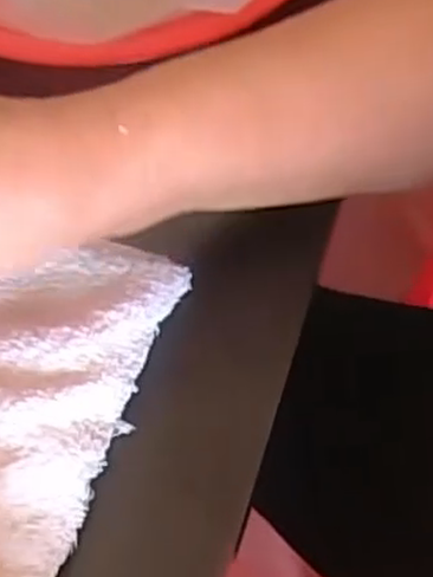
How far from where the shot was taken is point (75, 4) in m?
0.430

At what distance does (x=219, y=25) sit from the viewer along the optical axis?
1.249 ft

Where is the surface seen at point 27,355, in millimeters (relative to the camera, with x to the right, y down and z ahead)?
(-65, 23, 293)

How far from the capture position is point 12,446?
0.902 feet

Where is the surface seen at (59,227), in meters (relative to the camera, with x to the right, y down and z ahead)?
(-0.047, -0.018, 0.252)

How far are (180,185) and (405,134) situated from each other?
9.5cm

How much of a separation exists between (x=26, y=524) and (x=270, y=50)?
178 mm

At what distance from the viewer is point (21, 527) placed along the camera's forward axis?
26.6cm

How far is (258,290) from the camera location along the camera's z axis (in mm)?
328

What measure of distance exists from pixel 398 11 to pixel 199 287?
128mm

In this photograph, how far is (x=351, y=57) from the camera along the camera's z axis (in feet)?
0.971

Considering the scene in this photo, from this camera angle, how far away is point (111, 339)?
299 millimetres

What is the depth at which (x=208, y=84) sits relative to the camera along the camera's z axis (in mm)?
277

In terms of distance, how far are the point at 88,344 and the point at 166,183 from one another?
2.61 inches

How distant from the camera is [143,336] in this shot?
1.012 feet

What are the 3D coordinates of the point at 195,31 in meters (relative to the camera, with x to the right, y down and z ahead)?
(-0.009, -0.116, 0.380)

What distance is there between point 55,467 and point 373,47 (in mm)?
183
